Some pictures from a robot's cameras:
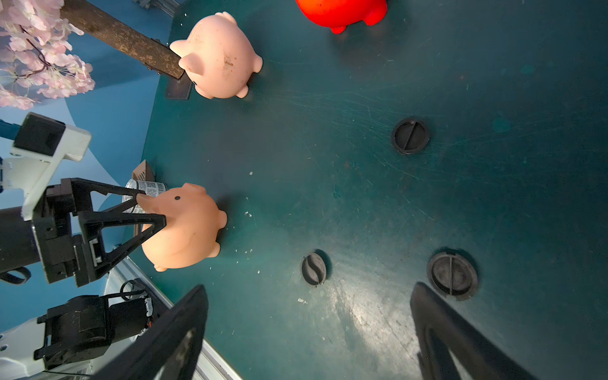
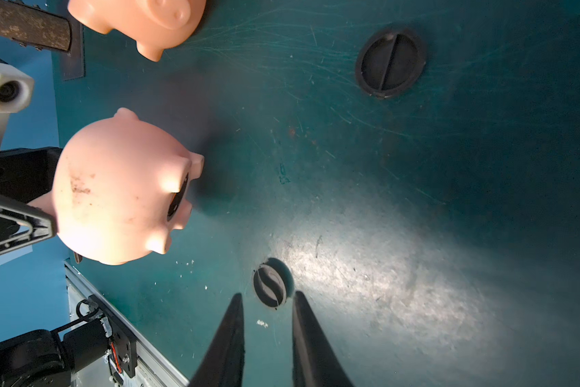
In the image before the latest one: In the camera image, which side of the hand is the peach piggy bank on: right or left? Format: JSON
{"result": "left"}
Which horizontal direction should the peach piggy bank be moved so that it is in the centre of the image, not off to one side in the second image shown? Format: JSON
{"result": "right"}
